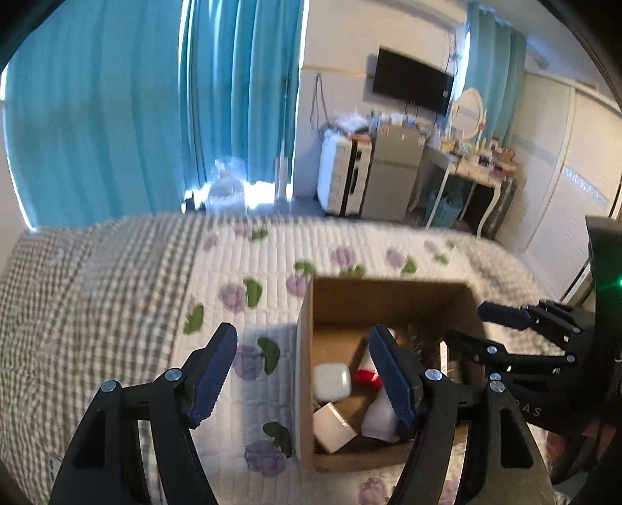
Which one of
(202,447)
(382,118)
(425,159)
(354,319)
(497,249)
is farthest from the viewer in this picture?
(425,159)

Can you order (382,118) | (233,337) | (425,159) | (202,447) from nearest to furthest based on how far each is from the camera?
1. (233,337)
2. (202,447)
3. (382,118)
4. (425,159)

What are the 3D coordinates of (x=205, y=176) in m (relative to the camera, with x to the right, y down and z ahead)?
(-0.856, -0.789, 1.859)

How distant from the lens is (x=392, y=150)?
4.755ft

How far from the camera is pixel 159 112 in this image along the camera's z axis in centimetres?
107.6

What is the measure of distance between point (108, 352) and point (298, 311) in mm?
279

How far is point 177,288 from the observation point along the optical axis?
0.311 metres

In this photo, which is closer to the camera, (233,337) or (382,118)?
(233,337)

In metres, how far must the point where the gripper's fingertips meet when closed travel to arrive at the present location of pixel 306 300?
0.100

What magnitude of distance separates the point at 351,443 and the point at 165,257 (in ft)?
1.226

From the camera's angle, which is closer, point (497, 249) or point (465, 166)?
point (497, 249)

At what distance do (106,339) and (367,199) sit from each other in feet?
5.796

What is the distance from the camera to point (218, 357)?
9.0 centimetres

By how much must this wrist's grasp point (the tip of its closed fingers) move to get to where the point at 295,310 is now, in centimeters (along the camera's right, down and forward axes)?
(-1.0, 2.6, 20.2)

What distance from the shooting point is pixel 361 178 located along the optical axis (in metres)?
1.569

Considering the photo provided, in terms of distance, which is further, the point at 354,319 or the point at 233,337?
the point at 354,319

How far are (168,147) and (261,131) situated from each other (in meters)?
0.755

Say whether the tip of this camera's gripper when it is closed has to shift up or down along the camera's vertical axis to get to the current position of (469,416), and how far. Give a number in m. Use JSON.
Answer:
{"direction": "down", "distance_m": 0.020}

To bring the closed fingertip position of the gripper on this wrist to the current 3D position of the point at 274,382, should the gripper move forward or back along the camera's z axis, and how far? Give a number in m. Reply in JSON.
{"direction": "forward", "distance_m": 0.128}

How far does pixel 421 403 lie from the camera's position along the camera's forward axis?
65mm

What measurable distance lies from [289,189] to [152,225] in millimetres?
1770

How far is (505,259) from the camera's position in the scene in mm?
480

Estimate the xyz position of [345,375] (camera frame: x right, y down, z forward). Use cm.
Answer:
(5.0, 12.9, 26.0)

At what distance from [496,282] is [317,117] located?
1.726m

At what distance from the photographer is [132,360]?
0.222 metres

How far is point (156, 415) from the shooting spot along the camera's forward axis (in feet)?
0.173

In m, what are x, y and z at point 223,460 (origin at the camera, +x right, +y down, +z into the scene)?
(-0.079, 0.193, 0.170)
